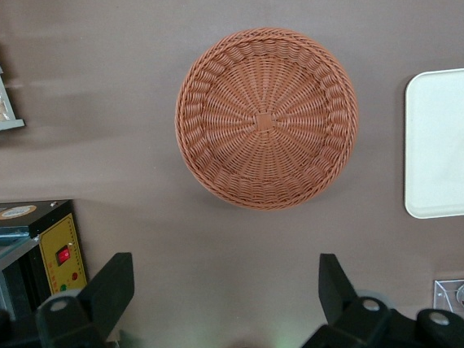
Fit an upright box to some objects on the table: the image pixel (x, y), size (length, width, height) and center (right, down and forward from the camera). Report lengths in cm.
round wicker basket: [266, 118], [28.3, 28.0, 6.1], [5.7, -8.6, 52.5] cm

